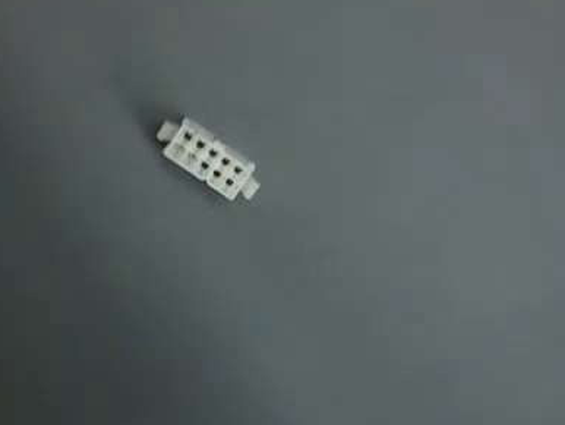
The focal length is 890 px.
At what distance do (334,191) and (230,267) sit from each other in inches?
1.54

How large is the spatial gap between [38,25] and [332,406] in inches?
5.65

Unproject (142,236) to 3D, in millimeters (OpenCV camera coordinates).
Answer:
(-42, 7, 266)

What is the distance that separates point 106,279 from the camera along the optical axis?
26.7 centimetres

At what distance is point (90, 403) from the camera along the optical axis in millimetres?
271

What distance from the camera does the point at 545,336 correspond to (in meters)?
0.280

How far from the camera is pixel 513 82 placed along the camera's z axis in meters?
0.269

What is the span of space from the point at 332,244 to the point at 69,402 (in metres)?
0.093

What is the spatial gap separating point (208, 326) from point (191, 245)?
0.026 metres

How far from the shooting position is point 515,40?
0.877 ft

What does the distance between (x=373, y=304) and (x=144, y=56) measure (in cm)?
10.1

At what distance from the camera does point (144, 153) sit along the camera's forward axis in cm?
26.3

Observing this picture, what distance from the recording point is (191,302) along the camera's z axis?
27.0 centimetres

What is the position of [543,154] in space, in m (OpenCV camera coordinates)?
(0.080, -0.018, 0.272)

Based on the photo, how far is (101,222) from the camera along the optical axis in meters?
0.264

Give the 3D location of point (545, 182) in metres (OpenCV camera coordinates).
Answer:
(0.081, -0.009, 0.274)

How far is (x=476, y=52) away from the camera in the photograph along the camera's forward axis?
0.267 m

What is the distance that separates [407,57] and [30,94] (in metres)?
0.110
